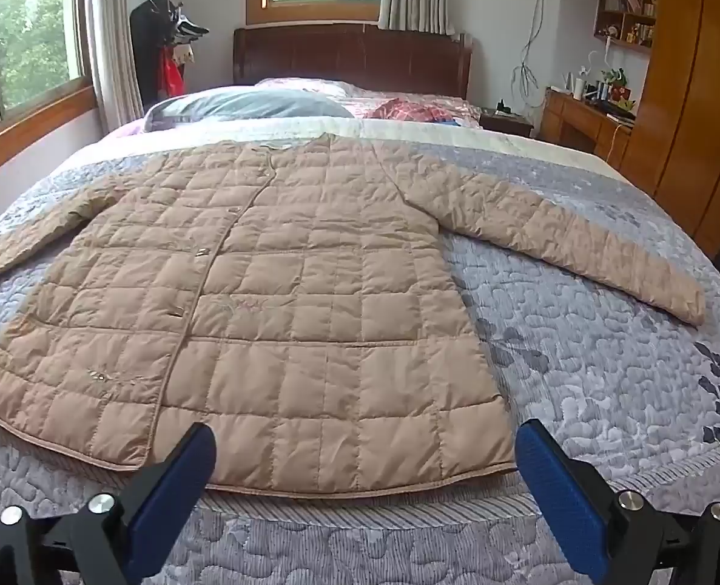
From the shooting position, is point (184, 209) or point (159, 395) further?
point (184, 209)

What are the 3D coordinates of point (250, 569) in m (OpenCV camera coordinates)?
(-0.073, 0.177, 0.185)

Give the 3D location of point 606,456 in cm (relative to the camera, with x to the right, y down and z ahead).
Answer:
(20.7, 13.3, 24.1)

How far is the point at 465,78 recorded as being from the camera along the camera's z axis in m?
2.50

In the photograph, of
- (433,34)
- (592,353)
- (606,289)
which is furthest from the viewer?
(433,34)

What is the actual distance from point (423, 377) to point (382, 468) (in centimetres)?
8.2

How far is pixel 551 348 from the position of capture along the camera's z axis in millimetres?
329

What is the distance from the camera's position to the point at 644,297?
37.4 cm

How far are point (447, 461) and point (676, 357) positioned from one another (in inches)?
13.01

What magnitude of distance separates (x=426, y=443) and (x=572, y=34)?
3460 millimetres

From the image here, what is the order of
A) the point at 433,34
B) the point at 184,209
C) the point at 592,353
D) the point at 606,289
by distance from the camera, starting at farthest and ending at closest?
the point at 433,34
the point at 184,209
the point at 606,289
the point at 592,353

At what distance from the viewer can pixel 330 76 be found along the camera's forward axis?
255.5 cm

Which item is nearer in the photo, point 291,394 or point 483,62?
point 291,394

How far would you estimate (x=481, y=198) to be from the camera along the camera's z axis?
0.51 m

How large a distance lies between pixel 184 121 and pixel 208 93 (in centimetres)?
14.9

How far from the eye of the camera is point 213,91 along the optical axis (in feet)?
3.75

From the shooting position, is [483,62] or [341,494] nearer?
[341,494]

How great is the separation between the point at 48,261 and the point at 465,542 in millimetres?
591

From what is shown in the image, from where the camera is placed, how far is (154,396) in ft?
0.83

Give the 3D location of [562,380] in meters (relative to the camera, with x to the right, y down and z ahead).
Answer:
(0.187, 0.078, 0.301)

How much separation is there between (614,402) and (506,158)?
1.769 feet

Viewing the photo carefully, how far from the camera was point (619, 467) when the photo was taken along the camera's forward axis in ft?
0.76

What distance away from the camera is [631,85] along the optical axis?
208.0 cm
